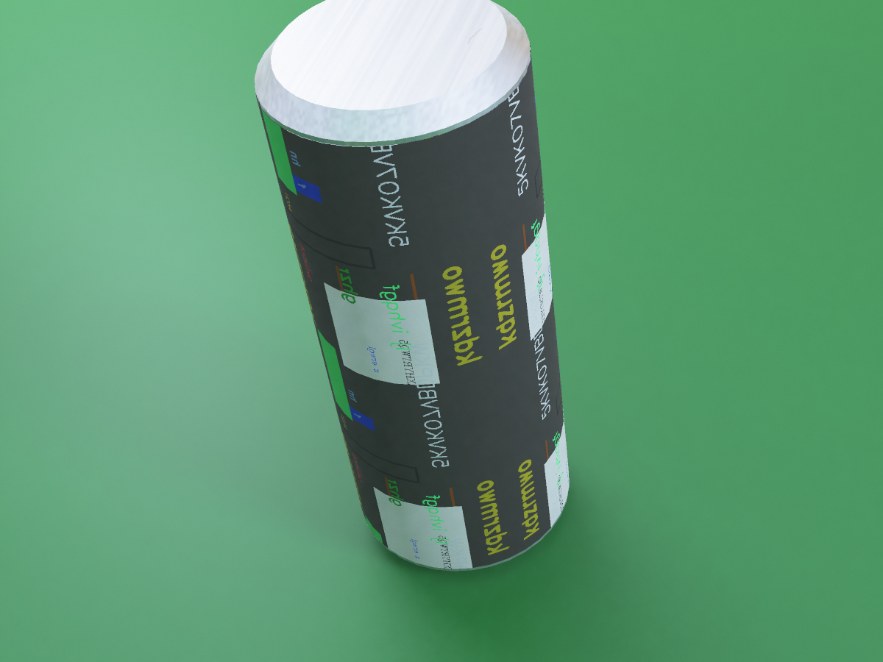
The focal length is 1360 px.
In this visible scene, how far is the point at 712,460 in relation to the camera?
346mm

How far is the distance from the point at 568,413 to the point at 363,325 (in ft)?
0.35

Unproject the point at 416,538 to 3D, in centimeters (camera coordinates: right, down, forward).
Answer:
(-0.6, 4.9, 32.1)

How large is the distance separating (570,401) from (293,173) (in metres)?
0.14

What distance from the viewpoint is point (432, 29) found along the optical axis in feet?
0.85

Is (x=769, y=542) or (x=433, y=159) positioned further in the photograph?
(x=769, y=542)

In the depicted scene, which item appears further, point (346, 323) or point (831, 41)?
point (831, 41)

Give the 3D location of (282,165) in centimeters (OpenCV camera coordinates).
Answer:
(-3.0, -3.1, 25.8)

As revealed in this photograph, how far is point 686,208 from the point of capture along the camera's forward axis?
1.379 feet

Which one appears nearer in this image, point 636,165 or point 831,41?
point 636,165

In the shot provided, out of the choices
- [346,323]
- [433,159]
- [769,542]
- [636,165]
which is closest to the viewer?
[433,159]

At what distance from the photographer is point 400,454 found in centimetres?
30.0

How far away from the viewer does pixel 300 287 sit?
0.42 metres

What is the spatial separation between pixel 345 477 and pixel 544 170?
13.8 cm

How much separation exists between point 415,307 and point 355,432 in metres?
0.05

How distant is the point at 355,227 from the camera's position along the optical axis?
0.838 ft

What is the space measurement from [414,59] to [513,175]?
2.9 centimetres

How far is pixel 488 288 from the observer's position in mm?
269

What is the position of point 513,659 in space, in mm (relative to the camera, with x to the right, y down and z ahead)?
(17, 75, 311)

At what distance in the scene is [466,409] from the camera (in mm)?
288

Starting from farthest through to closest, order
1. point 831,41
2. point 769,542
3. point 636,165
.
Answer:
point 831,41
point 636,165
point 769,542

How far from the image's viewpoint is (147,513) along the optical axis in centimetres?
35.7

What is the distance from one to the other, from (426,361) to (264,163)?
20.7 cm
